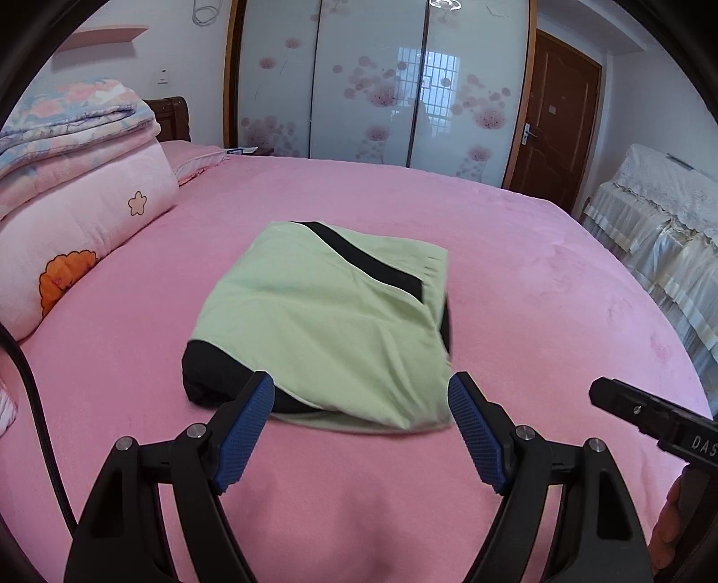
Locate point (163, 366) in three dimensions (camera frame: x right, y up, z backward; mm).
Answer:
(-211, -69, -241)

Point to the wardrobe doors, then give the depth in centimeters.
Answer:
[373,81], 139.2 centimeters

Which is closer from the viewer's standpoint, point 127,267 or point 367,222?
point 127,267

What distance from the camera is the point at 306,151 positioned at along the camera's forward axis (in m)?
1.798

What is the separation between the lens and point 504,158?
154.5cm

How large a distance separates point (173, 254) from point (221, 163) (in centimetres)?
94.3

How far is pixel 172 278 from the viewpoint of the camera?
14.31 inches

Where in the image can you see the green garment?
[332,323]

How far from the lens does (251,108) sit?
1.613 meters

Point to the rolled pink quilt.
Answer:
(76, 242)

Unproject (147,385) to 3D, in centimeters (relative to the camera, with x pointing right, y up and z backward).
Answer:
(-21.9, -8.5, -21.9)

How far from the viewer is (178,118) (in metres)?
1.037

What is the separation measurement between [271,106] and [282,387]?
2.142 m

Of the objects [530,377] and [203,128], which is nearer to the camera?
[530,377]

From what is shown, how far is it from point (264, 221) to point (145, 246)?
270 millimetres

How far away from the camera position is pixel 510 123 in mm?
1375

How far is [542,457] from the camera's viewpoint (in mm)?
54

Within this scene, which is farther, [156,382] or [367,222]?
[367,222]

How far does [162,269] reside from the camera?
1.248ft

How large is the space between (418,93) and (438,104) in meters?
0.147
